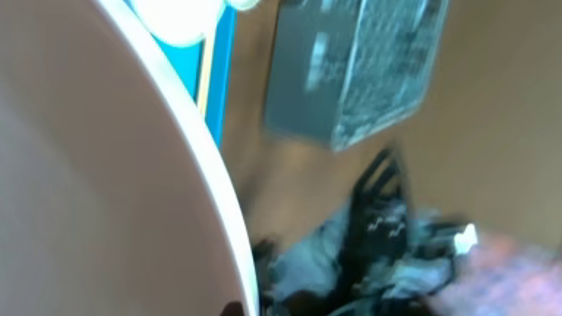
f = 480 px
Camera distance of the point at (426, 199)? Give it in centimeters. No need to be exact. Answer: 111 centimeters
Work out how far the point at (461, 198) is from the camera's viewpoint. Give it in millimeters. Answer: 1074 millimeters
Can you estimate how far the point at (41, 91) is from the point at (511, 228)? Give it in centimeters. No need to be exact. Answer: 110 centimeters
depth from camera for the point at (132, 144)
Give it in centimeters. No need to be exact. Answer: 10 centimeters
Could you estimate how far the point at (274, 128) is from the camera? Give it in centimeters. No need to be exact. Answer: 62 centimeters
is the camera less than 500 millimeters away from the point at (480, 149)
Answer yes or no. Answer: no
